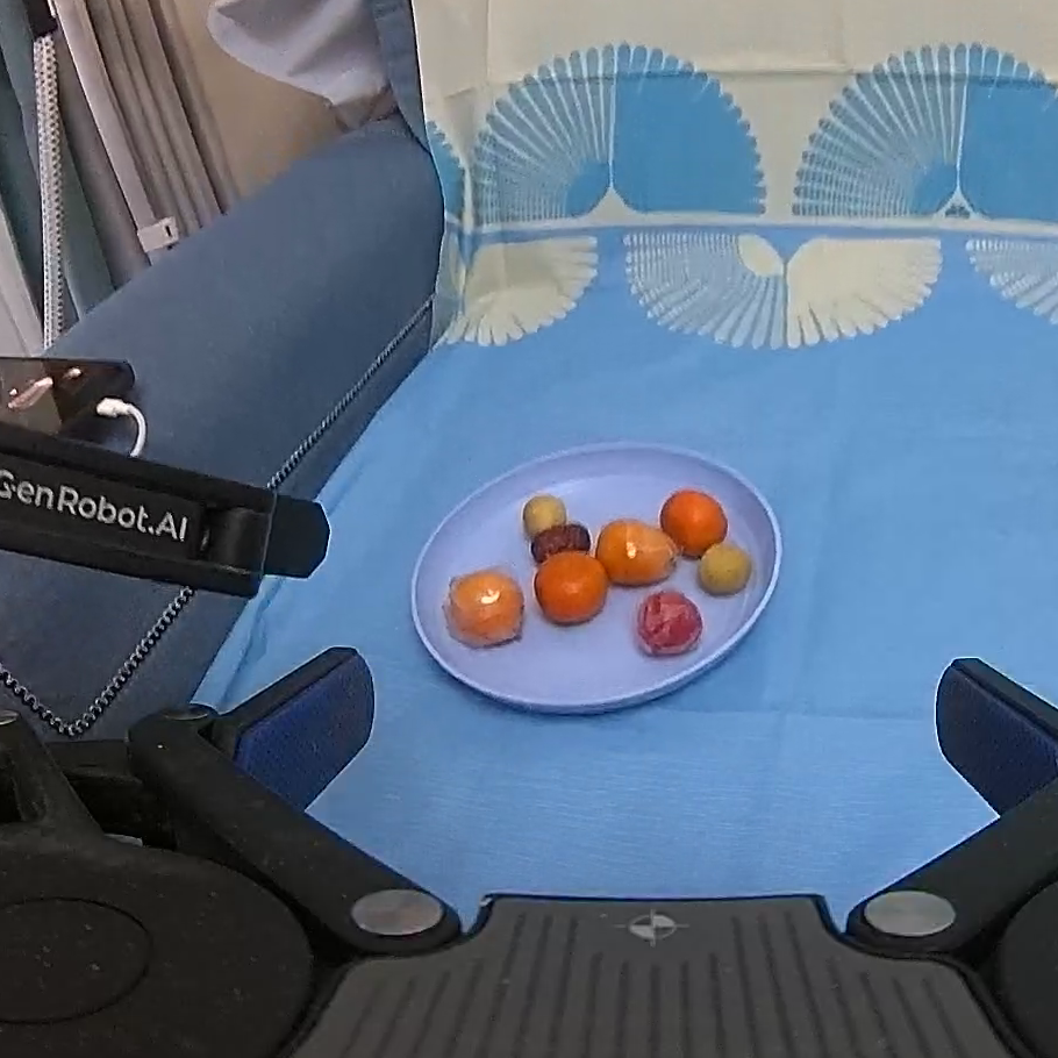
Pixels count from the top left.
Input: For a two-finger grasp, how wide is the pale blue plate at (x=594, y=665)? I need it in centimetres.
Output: Maybe 19.8 centimetres.
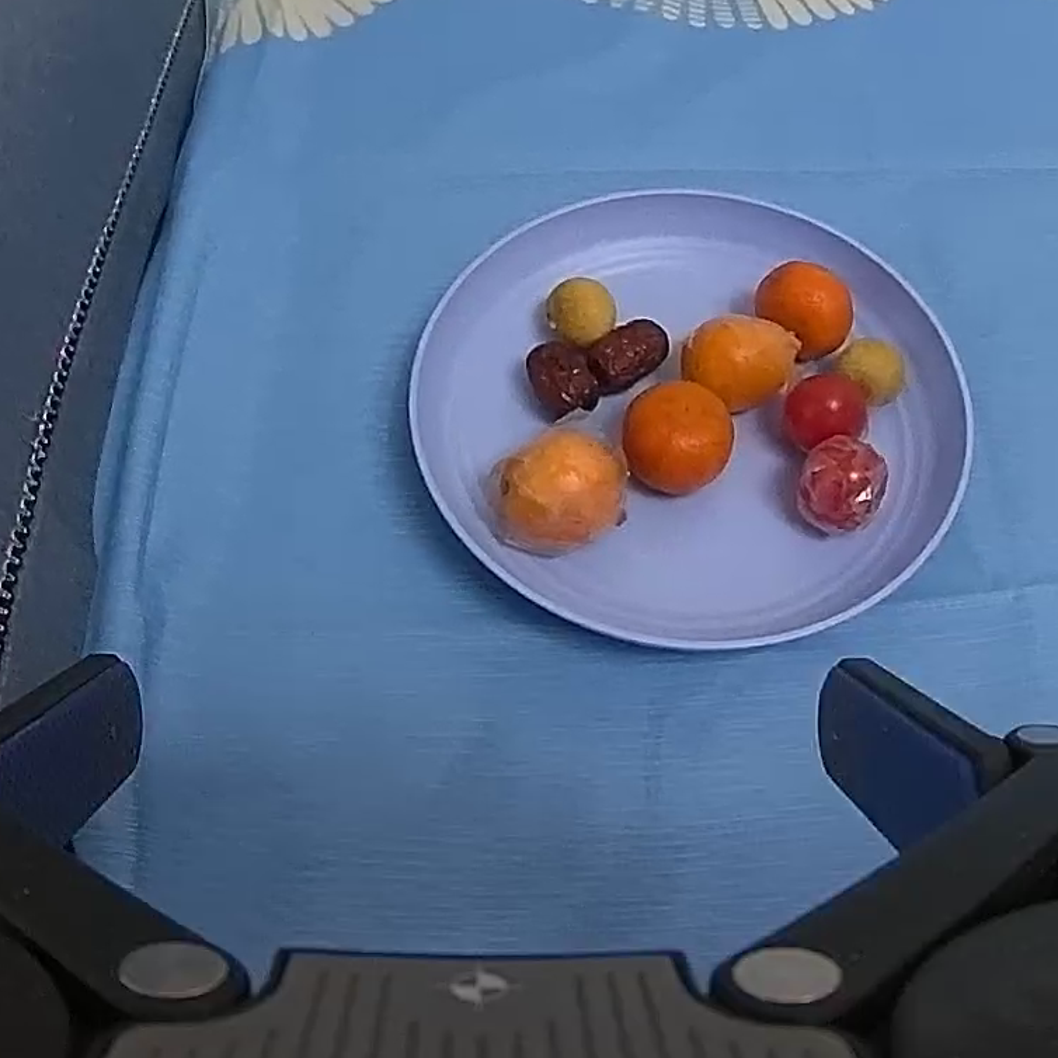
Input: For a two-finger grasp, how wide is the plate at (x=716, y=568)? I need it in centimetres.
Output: Maybe 19.9 centimetres.
